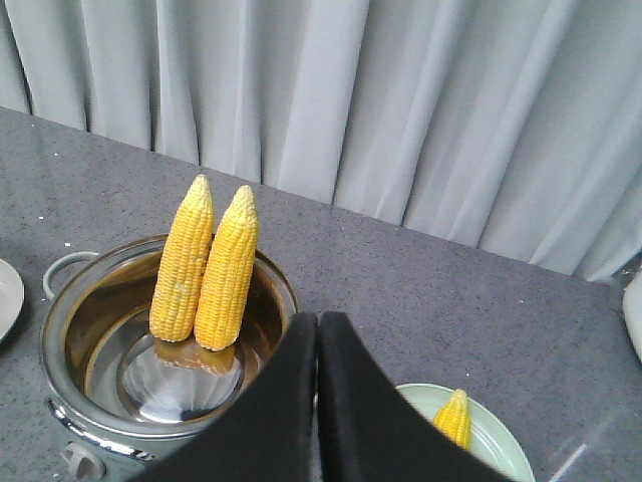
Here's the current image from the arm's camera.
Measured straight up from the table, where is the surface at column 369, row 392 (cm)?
45

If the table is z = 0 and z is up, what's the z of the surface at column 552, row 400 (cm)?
0

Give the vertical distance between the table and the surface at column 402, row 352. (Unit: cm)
0

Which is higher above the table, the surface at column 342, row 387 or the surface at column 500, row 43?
surface at column 342, row 387

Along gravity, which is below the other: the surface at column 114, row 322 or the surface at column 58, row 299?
surface at column 114, row 322

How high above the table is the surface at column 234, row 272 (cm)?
14

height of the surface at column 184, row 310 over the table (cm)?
9

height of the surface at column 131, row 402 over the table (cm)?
4

